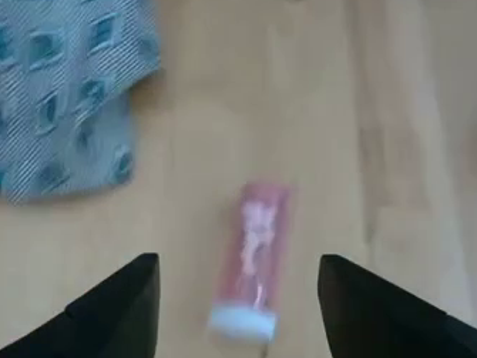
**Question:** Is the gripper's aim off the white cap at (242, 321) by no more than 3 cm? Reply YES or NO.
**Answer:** NO

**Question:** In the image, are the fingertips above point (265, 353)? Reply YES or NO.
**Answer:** YES

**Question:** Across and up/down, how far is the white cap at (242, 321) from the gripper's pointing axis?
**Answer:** 9 mm to the right and 54 mm down

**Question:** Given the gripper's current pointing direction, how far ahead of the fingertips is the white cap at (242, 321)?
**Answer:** 58 mm

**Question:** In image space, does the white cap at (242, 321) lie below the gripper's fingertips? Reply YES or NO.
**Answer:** YES

